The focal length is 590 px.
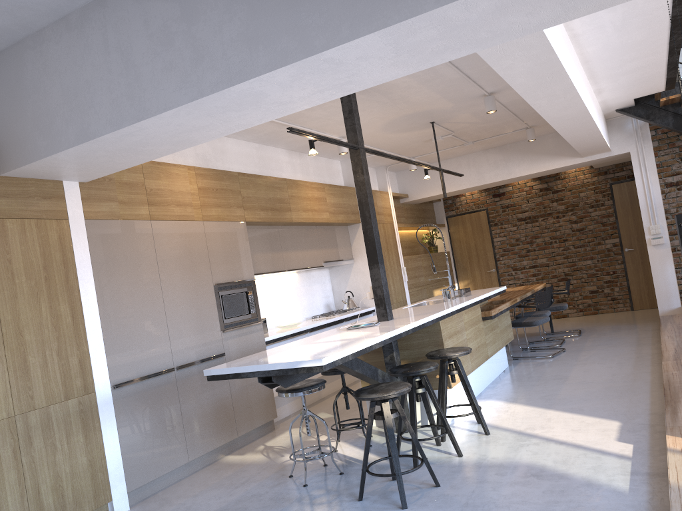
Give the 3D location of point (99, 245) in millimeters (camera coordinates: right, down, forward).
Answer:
(-1680, -135, 4109)

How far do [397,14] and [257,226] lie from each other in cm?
400

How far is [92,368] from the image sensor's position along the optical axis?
12.8 ft

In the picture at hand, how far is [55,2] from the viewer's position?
9.99 feet

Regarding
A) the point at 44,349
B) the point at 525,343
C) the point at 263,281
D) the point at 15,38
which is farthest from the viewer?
the point at 525,343

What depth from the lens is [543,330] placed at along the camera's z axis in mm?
8607

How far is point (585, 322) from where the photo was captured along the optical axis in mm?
9257

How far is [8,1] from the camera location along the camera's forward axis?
9.74ft

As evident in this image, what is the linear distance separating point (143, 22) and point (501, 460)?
3.26m

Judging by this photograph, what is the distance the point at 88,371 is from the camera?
3876mm

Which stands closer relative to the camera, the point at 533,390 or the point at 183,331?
the point at 183,331

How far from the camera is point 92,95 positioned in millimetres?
3130

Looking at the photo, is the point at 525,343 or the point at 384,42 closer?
the point at 384,42

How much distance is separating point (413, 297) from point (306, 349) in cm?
558

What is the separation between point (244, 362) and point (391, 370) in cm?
109

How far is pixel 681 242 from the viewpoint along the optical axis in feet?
24.4

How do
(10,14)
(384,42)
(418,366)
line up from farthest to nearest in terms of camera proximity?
(418,366) > (10,14) > (384,42)

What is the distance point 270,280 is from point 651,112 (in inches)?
205

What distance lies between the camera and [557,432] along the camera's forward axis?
4114 mm

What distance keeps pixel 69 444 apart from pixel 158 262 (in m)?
1.47

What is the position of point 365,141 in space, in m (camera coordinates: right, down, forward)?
(0.30, -1.46, 7.01)

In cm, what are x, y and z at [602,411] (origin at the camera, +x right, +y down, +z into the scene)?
(196, 110, 442)

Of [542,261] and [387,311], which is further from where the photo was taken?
[542,261]
